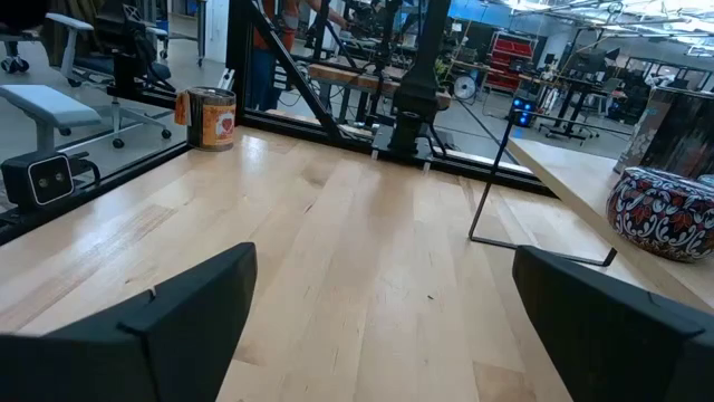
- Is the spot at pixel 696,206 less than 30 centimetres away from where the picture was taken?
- Yes.
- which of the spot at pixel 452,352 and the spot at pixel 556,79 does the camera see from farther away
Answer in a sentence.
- For the spot at pixel 452,352 versus the spot at pixel 556,79, the deeper object is the spot at pixel 556,79.
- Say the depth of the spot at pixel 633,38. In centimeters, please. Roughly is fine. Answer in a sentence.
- The spot at pixel 633,38 lies at roughly 331 centimetres from the camera.
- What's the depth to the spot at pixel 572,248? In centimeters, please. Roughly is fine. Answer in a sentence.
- The spot at pixel 572,248 appears at a camera distance of 54 centimetres.
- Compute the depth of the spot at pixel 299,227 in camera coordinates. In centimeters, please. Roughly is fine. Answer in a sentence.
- The spot at pixel 299,227 has a depth from the camera of 44 centimetres.
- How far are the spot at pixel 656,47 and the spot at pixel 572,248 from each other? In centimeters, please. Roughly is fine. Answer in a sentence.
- The distance separating the spot at pixel 656,47 and the spot at pixel 572,248 is roughly 397 centimetres.
